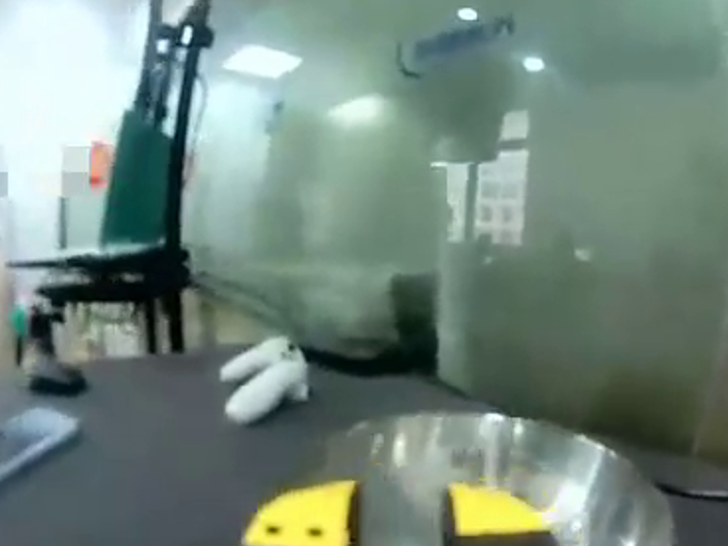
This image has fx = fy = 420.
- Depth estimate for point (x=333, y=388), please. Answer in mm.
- 556 mm
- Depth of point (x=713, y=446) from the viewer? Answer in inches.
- 11.7 in
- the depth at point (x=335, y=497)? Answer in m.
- 0.094 m
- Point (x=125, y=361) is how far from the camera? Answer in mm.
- 594 mm
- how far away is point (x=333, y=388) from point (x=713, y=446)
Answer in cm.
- 48.7 cm
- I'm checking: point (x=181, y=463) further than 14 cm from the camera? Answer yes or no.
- yes
